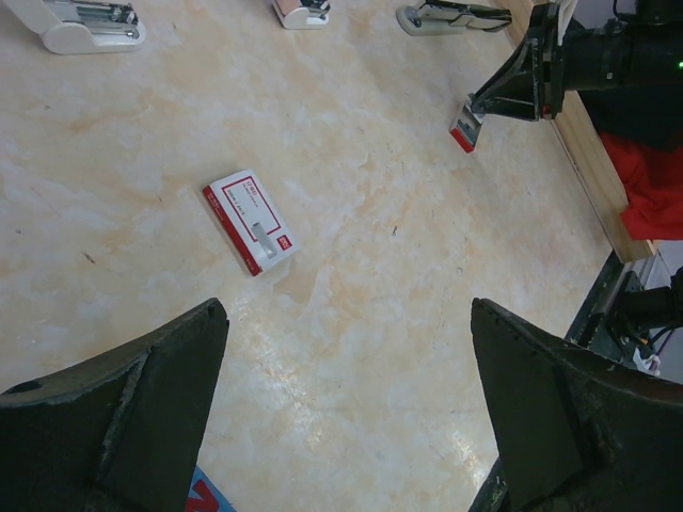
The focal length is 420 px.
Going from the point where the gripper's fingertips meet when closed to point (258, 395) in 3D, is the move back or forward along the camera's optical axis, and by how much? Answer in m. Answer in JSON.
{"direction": "forward", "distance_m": 0.119}

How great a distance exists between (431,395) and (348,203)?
0.183 m

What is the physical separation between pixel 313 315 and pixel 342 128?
0.181 m

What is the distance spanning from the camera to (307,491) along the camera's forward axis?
271 millimetres

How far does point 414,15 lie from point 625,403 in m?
0.550

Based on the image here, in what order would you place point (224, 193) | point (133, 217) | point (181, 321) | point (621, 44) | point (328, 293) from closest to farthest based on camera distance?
1. point (181, 321)
2. point (133, 217)
3. point (224, 193)
4. point (328, 293)
5. point (621, 44)

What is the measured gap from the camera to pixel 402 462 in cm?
32.4

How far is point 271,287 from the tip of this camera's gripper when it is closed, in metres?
0.156

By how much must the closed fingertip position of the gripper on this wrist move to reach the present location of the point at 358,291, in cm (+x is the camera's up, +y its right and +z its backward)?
(-1.0, 0.8, -19.5)

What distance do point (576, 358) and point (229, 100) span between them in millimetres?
303

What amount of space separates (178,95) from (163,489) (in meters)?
0.267

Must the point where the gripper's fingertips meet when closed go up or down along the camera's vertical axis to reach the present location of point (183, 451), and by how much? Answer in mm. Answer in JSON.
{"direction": "down", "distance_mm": 33}

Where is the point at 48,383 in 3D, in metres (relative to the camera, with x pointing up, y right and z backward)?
(-0.024, -0.056, -0.077)

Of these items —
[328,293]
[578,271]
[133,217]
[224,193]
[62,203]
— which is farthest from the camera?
[578,271]

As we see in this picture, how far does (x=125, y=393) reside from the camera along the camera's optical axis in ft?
0.272

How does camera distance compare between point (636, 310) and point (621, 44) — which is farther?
point (636, 310)

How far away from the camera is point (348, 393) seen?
1.021 ft

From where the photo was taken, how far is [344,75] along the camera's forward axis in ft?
1.346

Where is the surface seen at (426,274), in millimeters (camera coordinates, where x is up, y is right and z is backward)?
(-17, 77, -404)

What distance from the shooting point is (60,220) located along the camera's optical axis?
0.226m

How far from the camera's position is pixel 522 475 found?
0.105 metres

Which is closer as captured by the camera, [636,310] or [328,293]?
[328,293]

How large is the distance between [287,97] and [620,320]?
1.990ft

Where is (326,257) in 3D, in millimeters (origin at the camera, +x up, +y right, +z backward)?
(-1, -17, -334)

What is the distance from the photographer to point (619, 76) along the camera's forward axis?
395mm

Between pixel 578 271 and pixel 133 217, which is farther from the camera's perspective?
pixel 578 271

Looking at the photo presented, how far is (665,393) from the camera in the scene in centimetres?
6.7
